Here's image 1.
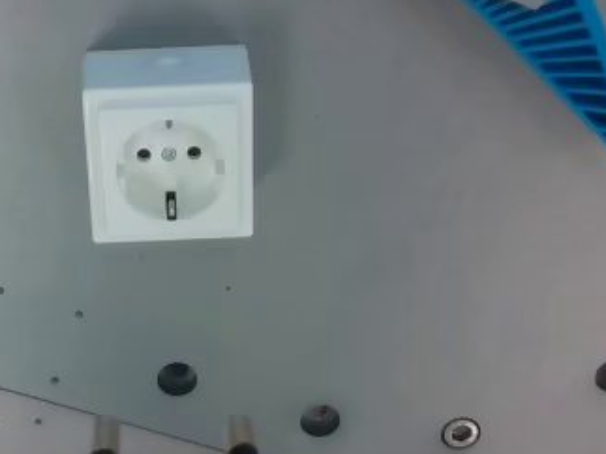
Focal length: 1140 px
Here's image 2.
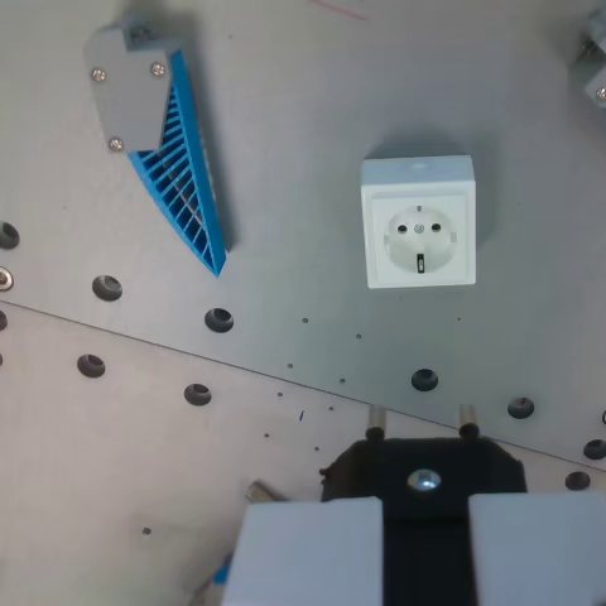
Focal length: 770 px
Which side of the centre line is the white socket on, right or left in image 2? Right.
